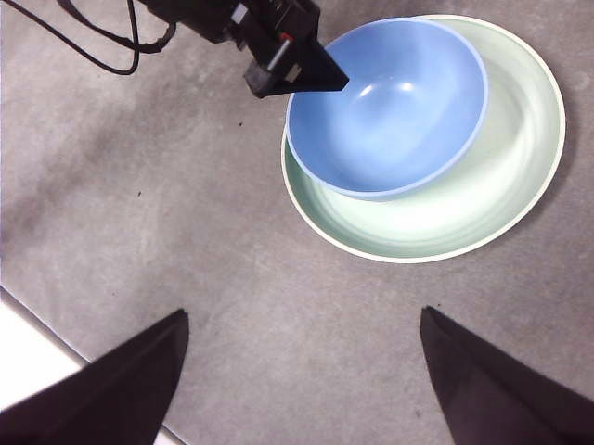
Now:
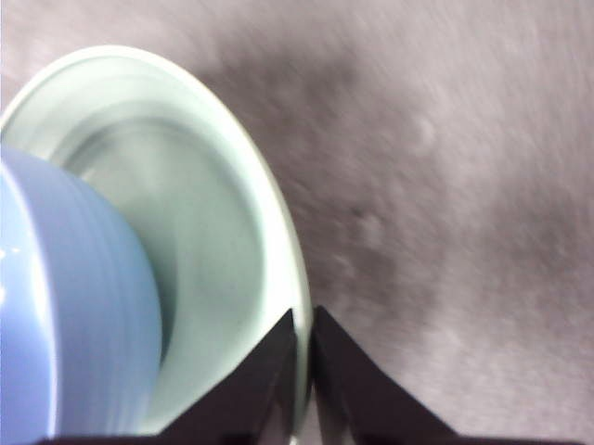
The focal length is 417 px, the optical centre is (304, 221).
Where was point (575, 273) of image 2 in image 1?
out of view
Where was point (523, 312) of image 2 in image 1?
out of view
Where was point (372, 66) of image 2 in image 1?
[562, 39]
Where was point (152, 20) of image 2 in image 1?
out of view
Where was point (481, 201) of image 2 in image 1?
out of view
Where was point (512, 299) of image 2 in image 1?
out of view
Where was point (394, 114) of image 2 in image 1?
[569, 66]
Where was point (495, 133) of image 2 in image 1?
out of view
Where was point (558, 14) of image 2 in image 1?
out of view
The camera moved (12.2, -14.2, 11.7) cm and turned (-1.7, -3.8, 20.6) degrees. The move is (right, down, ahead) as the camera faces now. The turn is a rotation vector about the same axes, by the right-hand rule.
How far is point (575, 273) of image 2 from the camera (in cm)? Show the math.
Same point in image 1: out of view, so can't triangulate
Depth by eye ~ 13.7 cm
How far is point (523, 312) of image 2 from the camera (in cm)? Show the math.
Same point in image 1: out of view, so can't triangulate
Depth by eye ~ 14.2 cm
